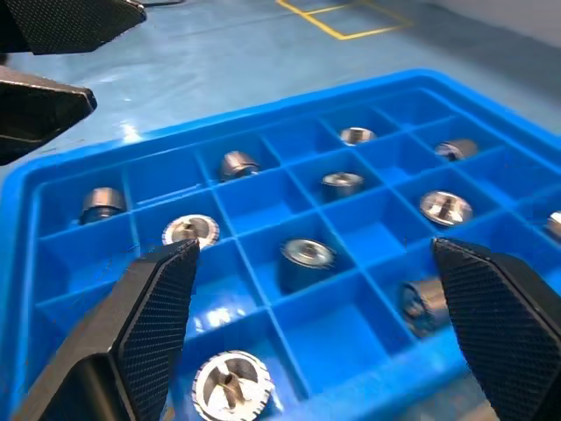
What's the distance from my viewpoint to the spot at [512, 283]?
approximately 7.1 cm

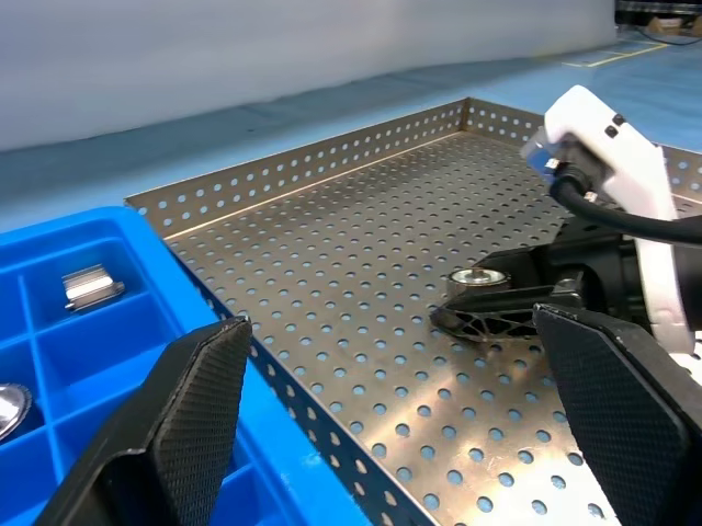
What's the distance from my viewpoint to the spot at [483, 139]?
approximately 50.3 cm

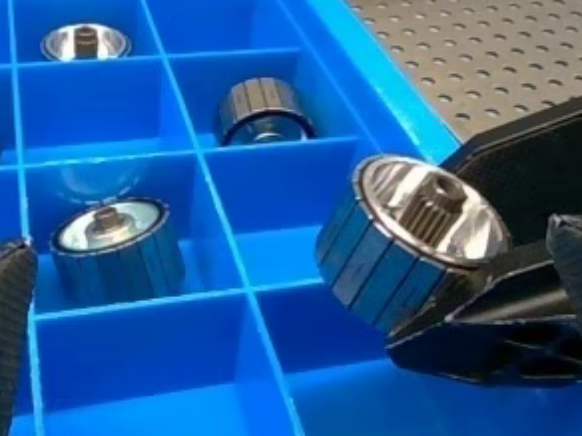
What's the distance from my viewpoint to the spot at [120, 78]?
approximately 26.7 cm

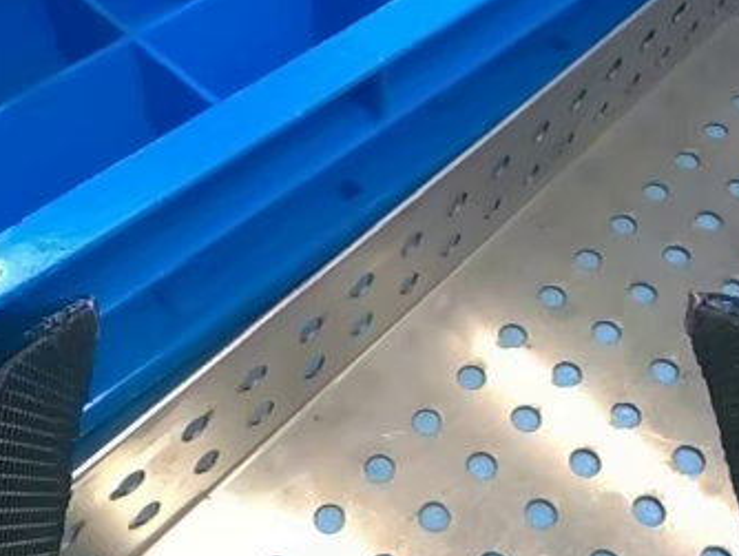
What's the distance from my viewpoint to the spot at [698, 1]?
approximately 25.3 cm

